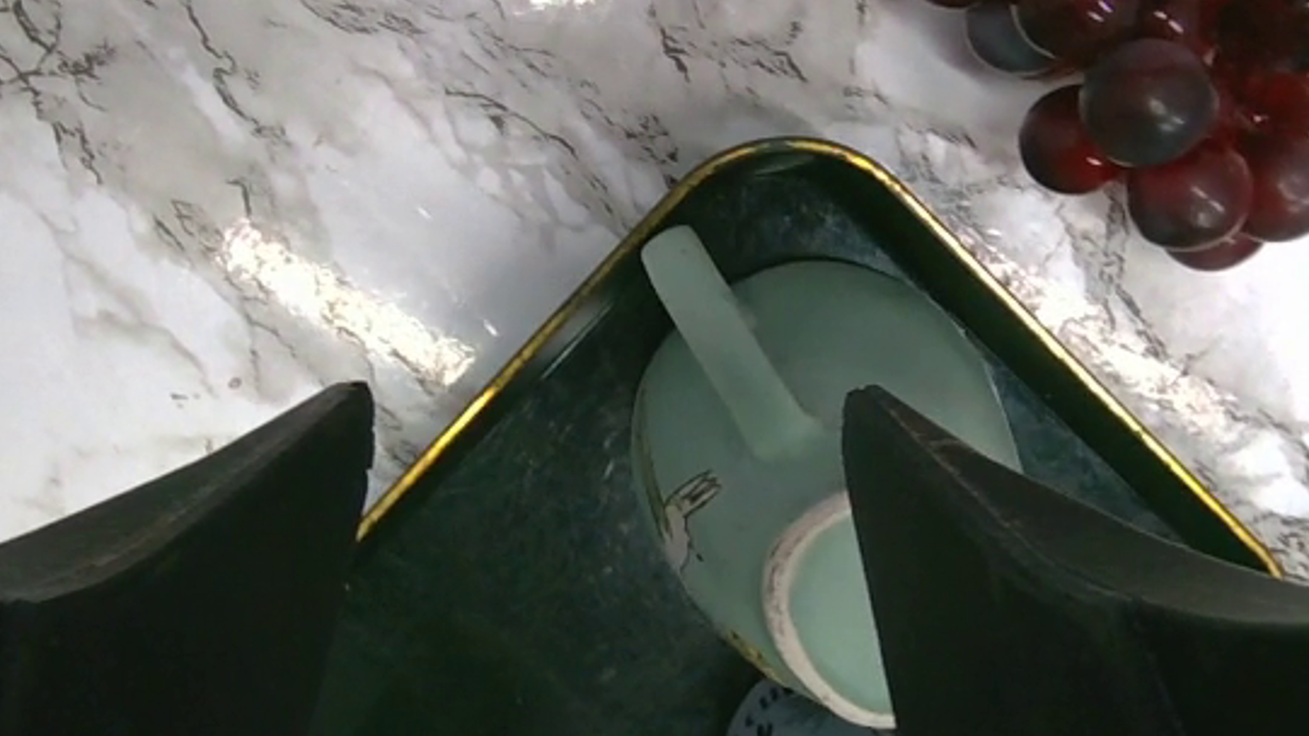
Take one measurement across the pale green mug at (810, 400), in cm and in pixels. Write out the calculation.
Real size ≈ 7.5 cm
Endpoints: (706, 617), (872, 272)
Size in pixels = √((872 − 706)² + (617 − 272)²) = 383 px
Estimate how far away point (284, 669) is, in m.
0.12
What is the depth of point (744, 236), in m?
0.21
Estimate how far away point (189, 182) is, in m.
0.21
